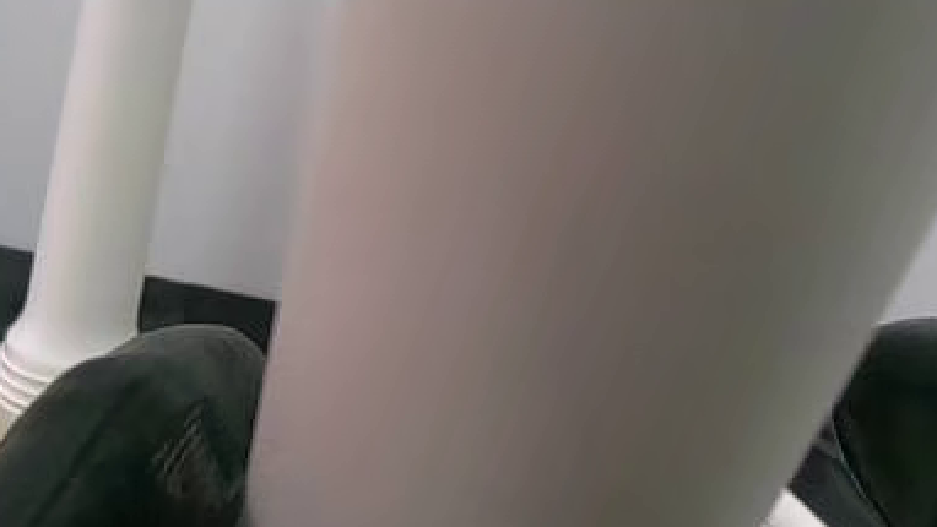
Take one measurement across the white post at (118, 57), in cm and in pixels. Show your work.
Physical size ~ 3.2 cm
Edge pixels: (76, 48), (177, 71)
Size in pixels = sqrt((177 - 76)**2 + (71 - 48)**2) = 104 px
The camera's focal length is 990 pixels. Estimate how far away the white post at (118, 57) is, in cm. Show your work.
Distance = focal length * physical size / size in pixels = 990 * 3.2 / 104 = 30.5 cm
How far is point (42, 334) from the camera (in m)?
0.343
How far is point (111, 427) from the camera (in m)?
0.068
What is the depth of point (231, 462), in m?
0.075
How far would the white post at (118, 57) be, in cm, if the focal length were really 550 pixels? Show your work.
Distance = focal length * physical size / size in pixels = 550 * 3.2 / 104 = 16.9 cm
